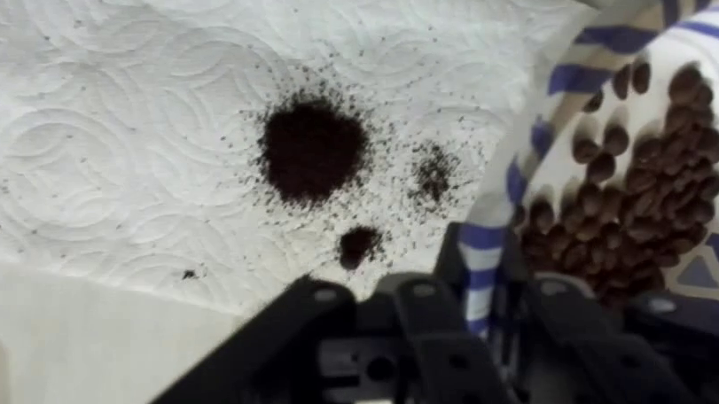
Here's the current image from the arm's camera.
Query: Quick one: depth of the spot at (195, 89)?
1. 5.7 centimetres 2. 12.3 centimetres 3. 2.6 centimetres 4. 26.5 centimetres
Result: 4.
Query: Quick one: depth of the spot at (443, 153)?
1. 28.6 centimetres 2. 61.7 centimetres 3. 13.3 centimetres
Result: 1.
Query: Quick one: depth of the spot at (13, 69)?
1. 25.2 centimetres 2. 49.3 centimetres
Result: 1.
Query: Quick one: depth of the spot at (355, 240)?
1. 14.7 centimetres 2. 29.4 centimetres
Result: 2.
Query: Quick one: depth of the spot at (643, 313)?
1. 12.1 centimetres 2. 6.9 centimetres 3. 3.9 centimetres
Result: 1.
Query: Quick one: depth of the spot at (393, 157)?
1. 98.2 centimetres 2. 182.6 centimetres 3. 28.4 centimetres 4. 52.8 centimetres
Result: 3.
